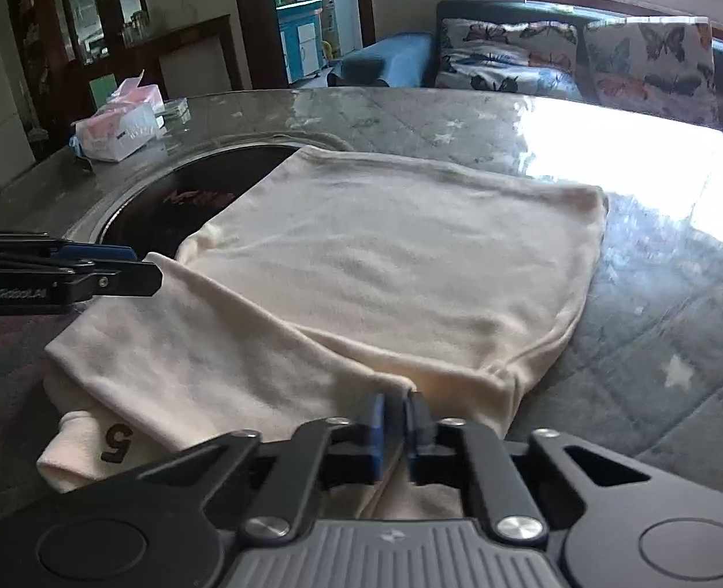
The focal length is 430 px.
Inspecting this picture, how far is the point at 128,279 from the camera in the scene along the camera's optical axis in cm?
20.7

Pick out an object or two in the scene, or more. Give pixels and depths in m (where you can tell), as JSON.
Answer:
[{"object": "cream knit garment", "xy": [392, 268], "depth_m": 0.258}, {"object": "quilted glass-topped table", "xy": [710, 359]}]

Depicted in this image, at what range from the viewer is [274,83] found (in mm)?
2468

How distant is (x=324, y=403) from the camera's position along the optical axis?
0.155 m

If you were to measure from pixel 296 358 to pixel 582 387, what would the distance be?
0.133 meters

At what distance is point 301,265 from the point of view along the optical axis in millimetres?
273

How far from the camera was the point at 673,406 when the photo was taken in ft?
0.540

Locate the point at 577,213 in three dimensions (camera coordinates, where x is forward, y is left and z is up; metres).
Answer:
(0.279, -0.155, 0.059)

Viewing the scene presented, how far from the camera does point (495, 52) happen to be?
1513 millimetres

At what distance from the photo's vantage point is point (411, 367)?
0.166 meters

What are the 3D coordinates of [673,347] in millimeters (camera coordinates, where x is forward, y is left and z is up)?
(190, -170, -29)

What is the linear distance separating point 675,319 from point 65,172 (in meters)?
0.780

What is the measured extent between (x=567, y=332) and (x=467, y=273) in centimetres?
7.2

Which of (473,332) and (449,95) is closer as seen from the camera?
(473,332)

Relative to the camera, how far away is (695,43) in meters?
1.137

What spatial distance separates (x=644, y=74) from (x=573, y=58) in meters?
0.314

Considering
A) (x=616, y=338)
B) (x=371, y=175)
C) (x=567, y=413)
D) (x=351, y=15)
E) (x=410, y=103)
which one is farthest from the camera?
(x=351, y=15)

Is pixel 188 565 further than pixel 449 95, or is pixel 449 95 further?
pixel 449 95
